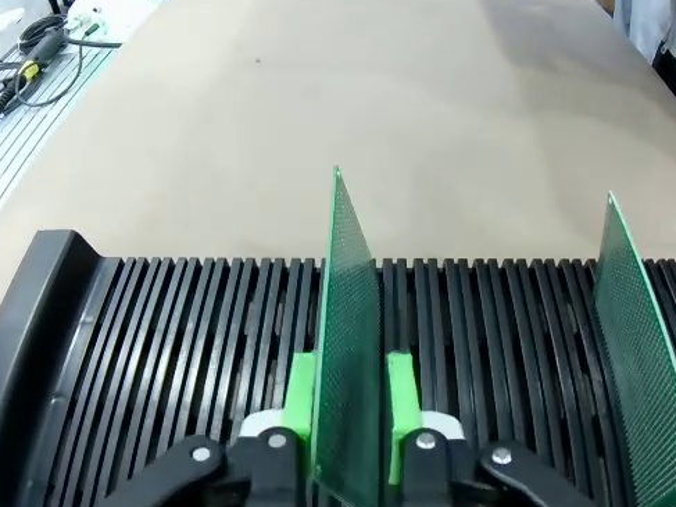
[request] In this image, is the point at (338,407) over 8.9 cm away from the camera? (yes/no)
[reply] yes
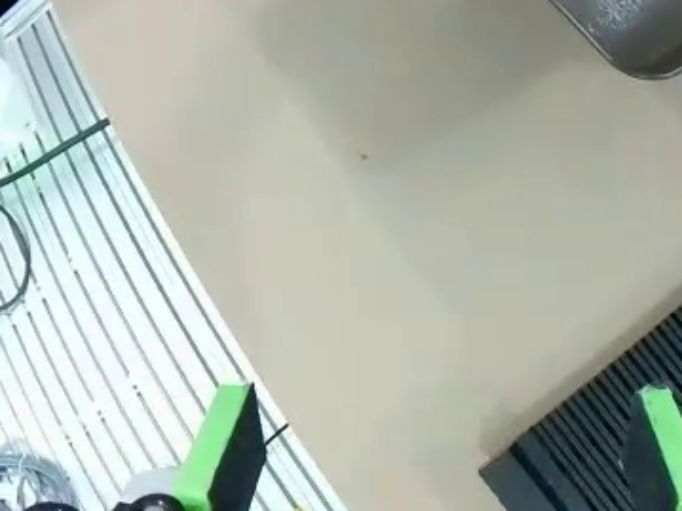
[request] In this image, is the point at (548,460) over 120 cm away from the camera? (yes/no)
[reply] no
